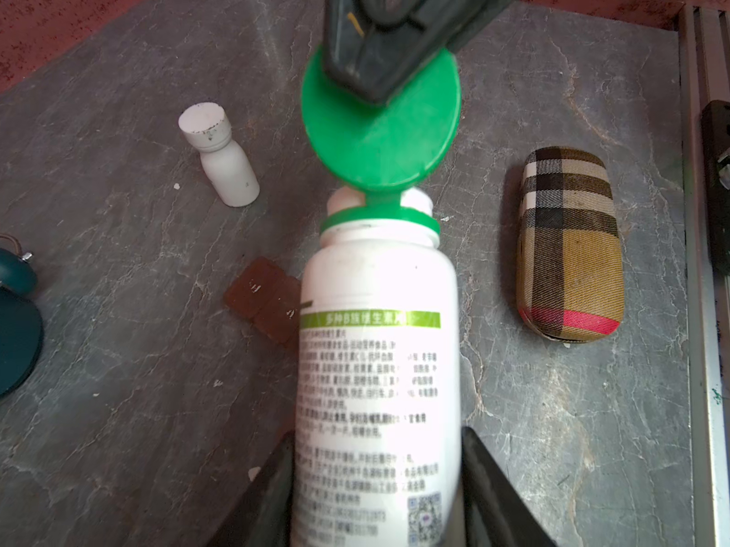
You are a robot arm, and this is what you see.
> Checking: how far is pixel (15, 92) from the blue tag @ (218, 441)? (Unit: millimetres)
Not in the image.
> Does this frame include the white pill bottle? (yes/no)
Yes.
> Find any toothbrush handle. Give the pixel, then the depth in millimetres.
Toothbrush handle not visible.
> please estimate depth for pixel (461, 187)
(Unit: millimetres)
276 millimetres.
